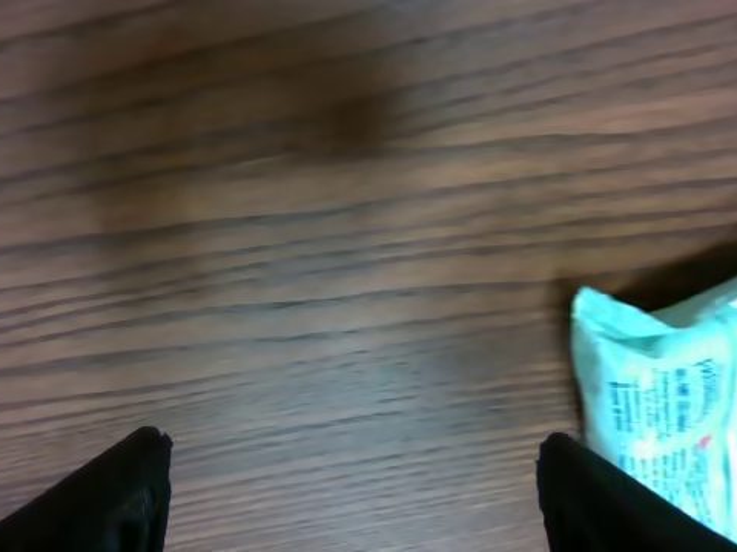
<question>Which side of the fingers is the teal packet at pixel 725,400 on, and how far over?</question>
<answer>Maybe 8.6cm right.</answer>
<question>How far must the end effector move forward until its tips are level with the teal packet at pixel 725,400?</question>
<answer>I'd say 2.4cm.</answer>
